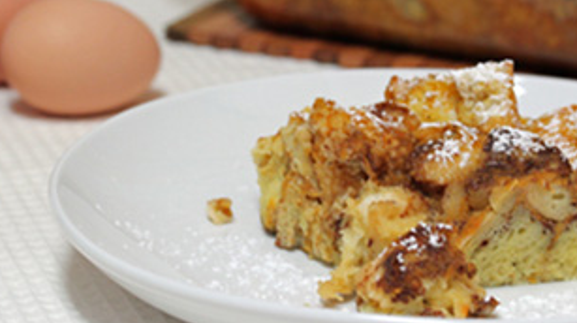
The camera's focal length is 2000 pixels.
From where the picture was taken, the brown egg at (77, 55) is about 72.9 cm away.
